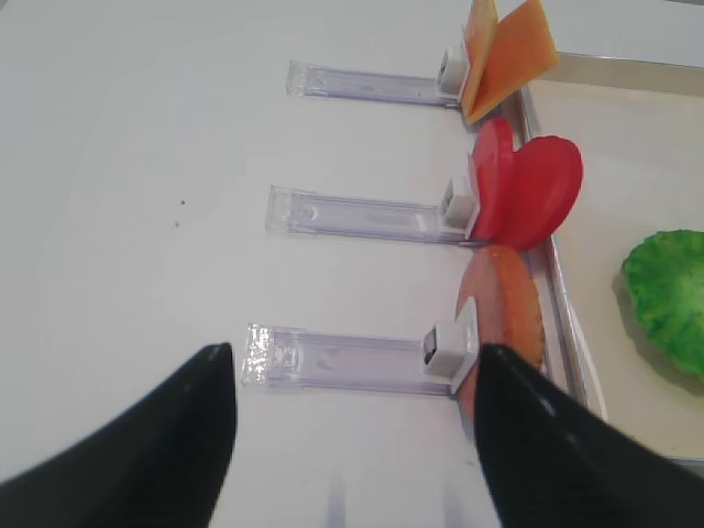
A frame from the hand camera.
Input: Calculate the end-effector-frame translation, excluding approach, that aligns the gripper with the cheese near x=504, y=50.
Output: right: 0.127 m; up: 0.052 m
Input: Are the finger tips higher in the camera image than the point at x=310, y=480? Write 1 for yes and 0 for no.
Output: 1
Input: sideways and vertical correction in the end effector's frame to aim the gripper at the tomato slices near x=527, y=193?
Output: right: 0.114 m; down: 0.030 m
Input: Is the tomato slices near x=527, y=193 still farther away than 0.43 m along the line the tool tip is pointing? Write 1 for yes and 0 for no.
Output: 0
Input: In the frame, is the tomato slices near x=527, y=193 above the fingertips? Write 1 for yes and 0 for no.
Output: 1
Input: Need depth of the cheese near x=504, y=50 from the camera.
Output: 0.448 m
